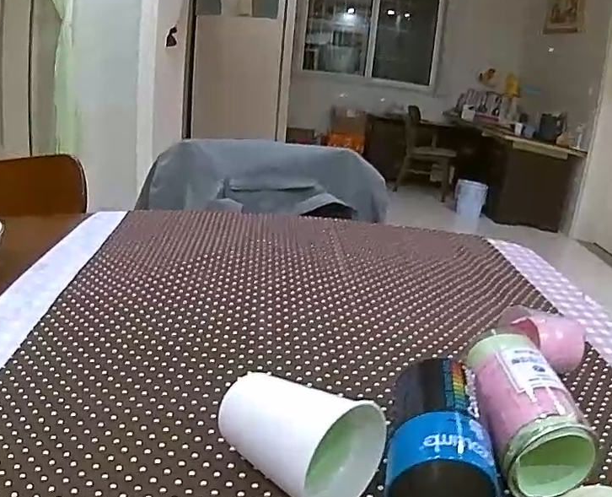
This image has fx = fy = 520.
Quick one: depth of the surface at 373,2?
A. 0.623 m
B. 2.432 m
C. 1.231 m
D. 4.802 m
D
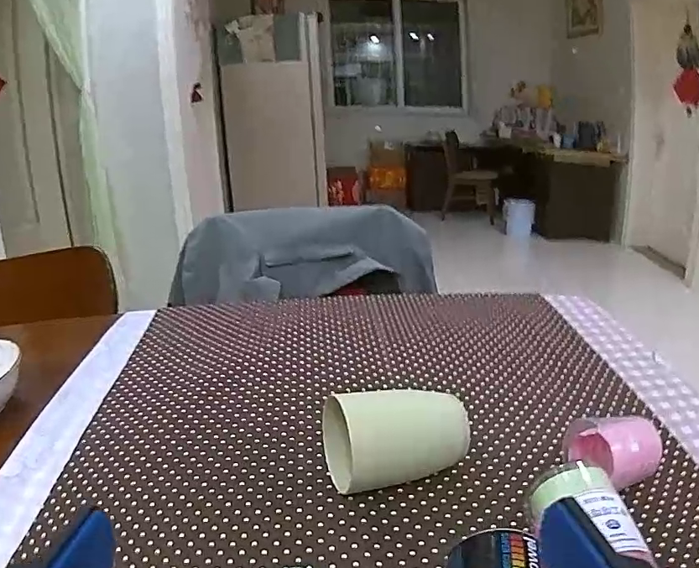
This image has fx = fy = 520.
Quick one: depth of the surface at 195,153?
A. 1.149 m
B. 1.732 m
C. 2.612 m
C
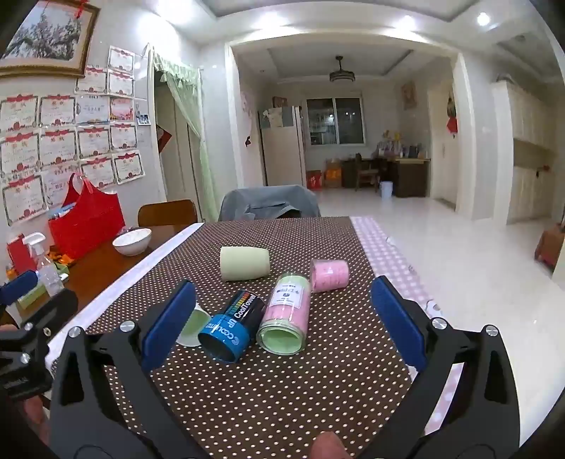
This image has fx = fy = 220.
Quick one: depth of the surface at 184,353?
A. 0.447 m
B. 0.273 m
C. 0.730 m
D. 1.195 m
B
